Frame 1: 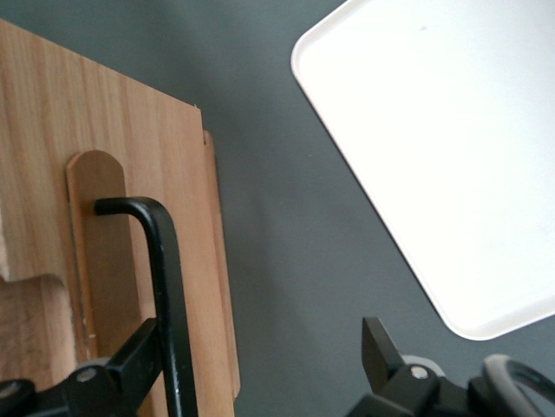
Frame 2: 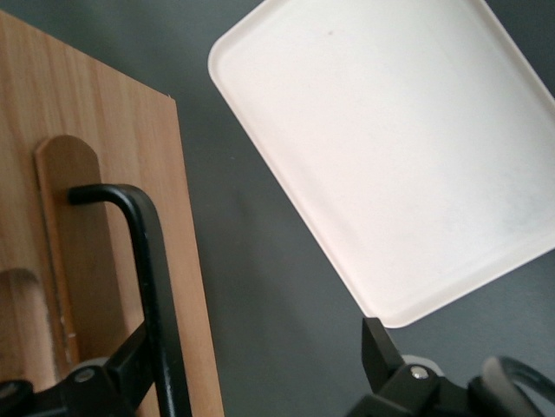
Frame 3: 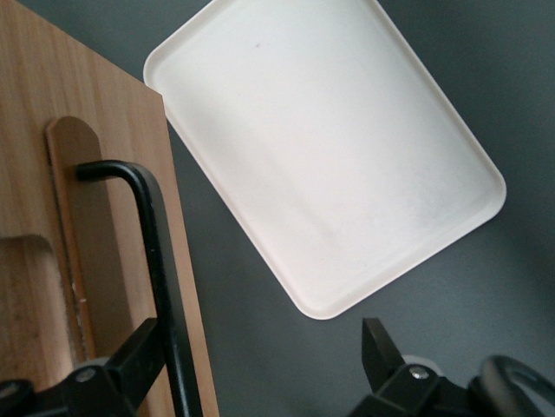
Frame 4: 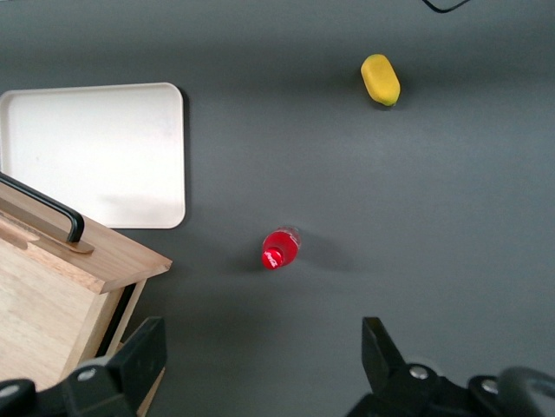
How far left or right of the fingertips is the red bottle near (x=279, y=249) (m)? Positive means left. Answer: -0.006
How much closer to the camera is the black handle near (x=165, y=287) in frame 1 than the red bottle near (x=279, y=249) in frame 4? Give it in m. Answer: 0.301
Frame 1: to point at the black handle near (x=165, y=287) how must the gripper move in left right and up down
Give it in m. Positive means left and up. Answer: [0.037, 0.024]
